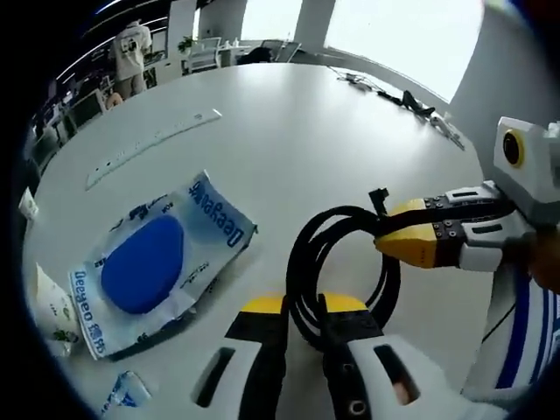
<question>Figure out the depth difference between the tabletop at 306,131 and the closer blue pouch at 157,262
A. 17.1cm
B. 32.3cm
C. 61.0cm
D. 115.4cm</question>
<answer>A</answer>
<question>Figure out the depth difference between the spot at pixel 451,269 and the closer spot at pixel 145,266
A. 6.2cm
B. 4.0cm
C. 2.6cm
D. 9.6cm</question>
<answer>A</answer>
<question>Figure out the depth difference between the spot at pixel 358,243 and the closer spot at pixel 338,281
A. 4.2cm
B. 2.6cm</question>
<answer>B</answer>
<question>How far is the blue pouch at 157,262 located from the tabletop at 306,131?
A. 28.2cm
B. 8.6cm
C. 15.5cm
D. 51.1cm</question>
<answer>A</answer>
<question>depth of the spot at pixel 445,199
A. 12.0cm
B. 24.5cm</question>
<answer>A</answer>
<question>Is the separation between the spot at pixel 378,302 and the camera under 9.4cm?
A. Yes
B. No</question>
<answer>B</answer>
